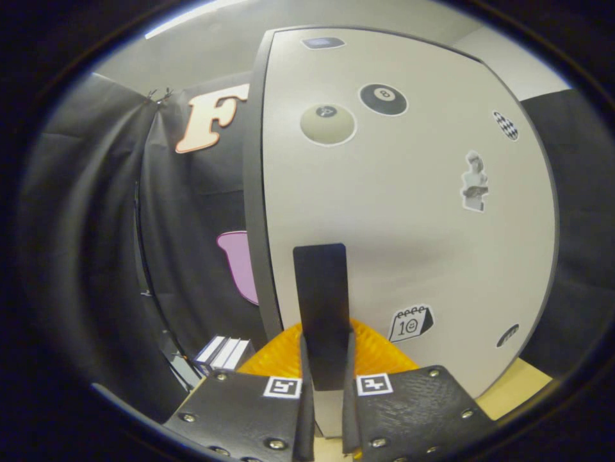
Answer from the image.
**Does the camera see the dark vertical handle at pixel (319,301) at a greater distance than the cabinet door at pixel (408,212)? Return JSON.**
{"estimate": false}

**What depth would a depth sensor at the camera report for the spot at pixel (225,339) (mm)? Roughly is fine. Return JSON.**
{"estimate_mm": 499}

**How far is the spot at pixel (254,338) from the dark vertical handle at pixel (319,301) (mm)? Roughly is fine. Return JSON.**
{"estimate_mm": 666}

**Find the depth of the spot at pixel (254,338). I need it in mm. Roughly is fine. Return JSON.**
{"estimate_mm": 633}

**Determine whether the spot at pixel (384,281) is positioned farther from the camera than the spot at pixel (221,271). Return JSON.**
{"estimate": false}

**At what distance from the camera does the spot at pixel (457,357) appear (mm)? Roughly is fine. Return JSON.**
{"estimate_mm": 154}

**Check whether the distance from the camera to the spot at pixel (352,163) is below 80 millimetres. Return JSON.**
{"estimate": false}

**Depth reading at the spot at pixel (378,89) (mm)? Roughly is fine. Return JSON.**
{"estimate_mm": 148}

